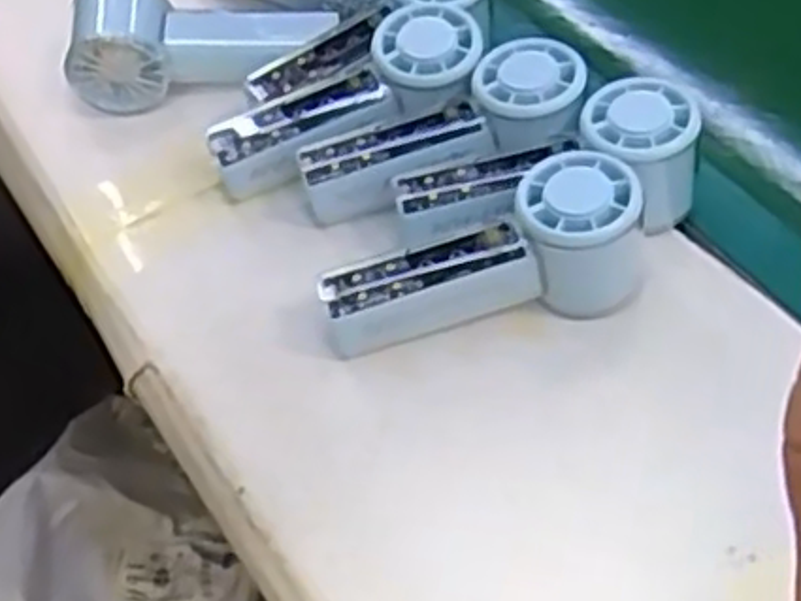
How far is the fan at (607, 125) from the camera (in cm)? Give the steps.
Endpoints: (394, 186), (696, 166)
Physical size: about 14.8 cm
Apparent size = sqrt((696 - 394)^2 + (186 - 166)^2) = 303 px
Focal length: about 1120 px
Distance from the camera = focal length * physical size / apparent size = 1120 * 14.8 / 303 = 54.7 cm
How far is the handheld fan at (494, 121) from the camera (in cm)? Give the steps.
Endpoints: (301, 178), (588, 72)
Physical size: about 15.5 cm
Apparent size = sqrt((588 - 301)^2 + (178 - 72)^2) = 306 px
Distance from the camera = focal length * physical size / apparent size = 1120 * 15.5 / 306 = 56.7 cm
